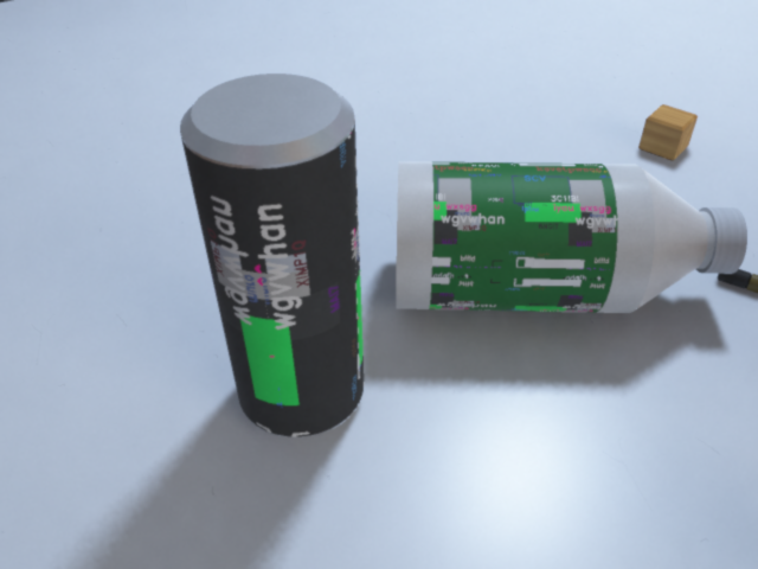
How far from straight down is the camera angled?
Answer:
48 deg.
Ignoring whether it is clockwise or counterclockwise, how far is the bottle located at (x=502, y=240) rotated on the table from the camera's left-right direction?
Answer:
2 deg.
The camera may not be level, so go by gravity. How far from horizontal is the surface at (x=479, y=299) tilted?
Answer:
73 deg.
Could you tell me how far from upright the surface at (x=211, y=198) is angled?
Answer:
0 deg.
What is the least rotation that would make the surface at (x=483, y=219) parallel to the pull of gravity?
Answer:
51 deg.
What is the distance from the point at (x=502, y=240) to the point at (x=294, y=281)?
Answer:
0.104 m.
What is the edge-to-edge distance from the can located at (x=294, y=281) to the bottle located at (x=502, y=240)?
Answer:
0.024 m.
